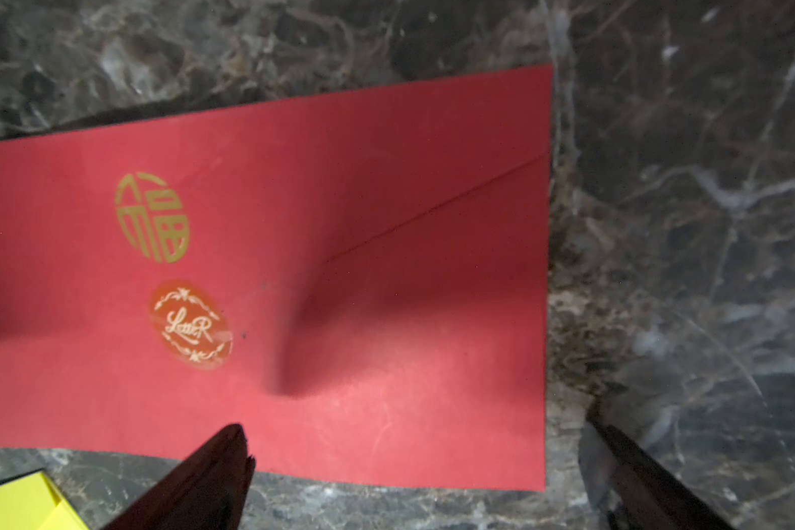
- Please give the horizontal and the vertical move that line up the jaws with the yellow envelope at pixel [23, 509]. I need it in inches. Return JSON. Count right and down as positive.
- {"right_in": -6.9, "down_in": 3.1}
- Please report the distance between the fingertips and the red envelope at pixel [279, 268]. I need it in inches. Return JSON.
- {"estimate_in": 2.3}
